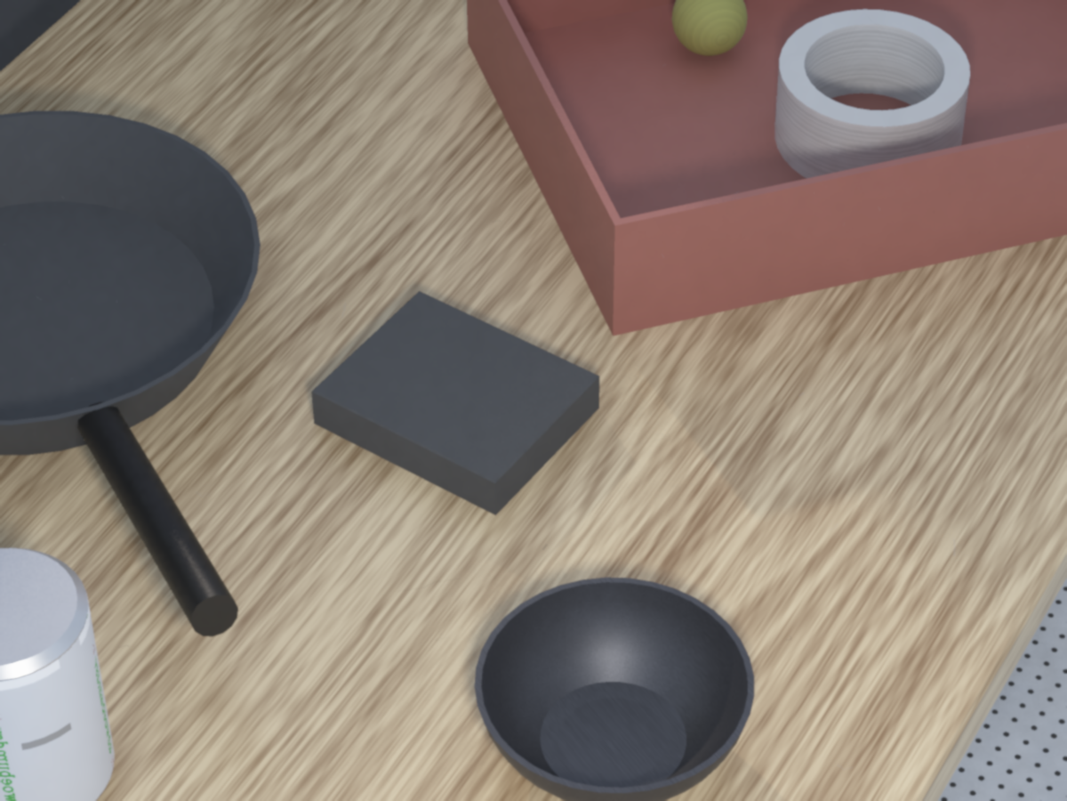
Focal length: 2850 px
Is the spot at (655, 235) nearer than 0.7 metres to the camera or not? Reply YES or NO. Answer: NO
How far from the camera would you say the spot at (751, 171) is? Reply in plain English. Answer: In camera coordinates, the spot at (751, 171) has a depth of 1.56 metres.
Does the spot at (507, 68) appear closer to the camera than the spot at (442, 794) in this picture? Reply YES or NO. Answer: NO
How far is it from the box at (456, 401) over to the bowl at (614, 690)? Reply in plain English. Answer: The Euclidean distance from the box at (456, 401) to the bowl at (614, 690) measures 0.18 metres.
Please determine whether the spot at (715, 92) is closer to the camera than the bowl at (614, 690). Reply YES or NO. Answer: NO
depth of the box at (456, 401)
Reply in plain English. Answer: By my estimate, the box at (456, 401) is 1.40 metres from the camera.
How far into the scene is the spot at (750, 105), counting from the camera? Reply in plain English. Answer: The z-distance from the camera to the spot at (750, 105) is 1.60 metres.
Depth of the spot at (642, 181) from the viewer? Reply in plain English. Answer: The spot at (642, 181) sits 1.55 metres from the camera.
